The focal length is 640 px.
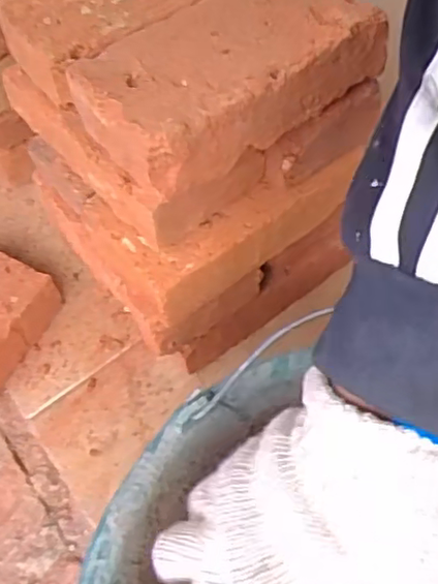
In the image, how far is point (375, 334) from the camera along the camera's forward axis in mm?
223

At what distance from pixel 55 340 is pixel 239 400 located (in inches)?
9.70

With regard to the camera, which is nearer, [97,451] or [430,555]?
[430,555]

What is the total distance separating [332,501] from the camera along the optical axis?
23.4cm

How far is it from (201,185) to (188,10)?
122mm

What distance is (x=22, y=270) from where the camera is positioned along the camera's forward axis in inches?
21.42

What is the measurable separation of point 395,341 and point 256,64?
21.6 cm

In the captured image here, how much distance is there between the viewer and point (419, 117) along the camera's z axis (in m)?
0.198

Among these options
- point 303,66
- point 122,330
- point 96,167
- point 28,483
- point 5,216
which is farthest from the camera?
point 5,216

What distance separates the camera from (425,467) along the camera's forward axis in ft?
0.713

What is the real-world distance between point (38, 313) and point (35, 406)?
7.4 centimetres

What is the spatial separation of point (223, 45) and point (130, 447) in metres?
0.311

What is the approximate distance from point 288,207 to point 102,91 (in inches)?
6.07

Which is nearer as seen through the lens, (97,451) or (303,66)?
(303,66)

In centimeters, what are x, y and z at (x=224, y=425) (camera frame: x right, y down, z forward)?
(0.4, 7.3, 37.3)

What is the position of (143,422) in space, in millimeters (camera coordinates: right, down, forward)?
(-59, 101, 532)

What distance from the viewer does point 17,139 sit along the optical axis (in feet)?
1.957

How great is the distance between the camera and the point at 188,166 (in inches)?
14.32

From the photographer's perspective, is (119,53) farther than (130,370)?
No

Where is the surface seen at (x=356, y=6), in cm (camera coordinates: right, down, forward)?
(9.0, -18.6, 39.2)

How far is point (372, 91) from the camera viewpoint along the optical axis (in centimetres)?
43.4

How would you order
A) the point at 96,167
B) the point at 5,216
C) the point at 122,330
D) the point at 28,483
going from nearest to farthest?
the point at 96,167
the point at 28,483
the point at 122,330
the point at 5,216

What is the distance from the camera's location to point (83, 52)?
39.2 centimetres
